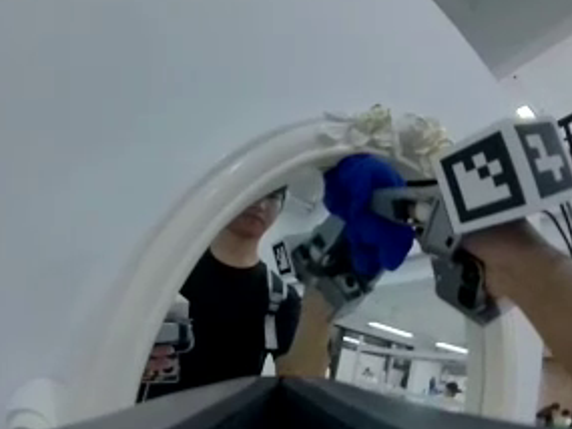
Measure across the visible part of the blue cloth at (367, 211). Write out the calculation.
True size ≈ 13.0 cm
Endpoints: (359, 154), (377, 271)
Size in pixels = sqrt((377 - 359)^2 + (271 - 154)^2) = 118 px
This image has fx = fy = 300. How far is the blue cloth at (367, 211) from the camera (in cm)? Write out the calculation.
Distance = focal length * true size / size in pixels = 300 * 13.0 / 118 = 33.1 cm
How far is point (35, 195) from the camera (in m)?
0.21
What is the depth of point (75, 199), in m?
0.22
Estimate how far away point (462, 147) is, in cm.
18.4
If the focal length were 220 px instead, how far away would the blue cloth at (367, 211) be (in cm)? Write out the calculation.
Distance = focal length * true size / size in pixels = 220 * 13.0 / 118 = 24.2 cm
